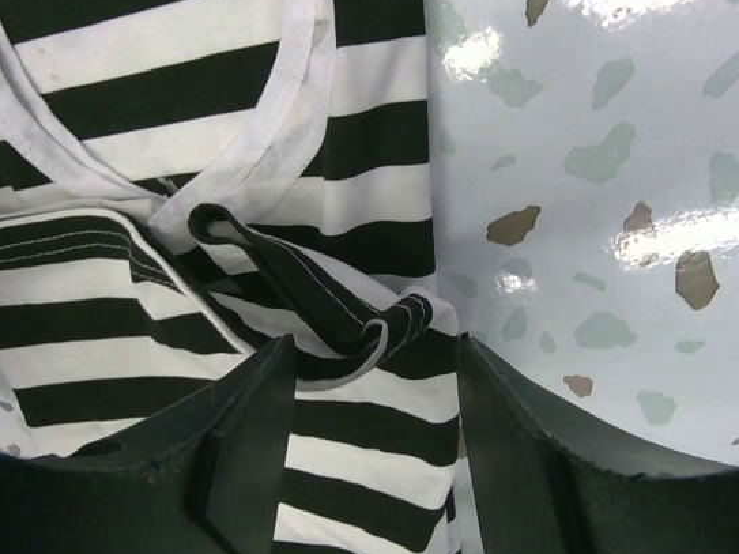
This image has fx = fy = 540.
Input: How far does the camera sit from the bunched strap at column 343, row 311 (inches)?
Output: Approx. 6.3 in.
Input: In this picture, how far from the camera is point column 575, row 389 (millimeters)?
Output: Approx. 196 mm.
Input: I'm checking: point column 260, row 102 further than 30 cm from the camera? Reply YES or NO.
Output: NO.
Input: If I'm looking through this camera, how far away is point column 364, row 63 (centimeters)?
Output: Approx. 17.5 cm.
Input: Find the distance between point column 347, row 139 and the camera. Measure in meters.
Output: Approx. 0.177 m.
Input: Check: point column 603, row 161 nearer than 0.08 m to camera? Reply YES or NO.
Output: NO.
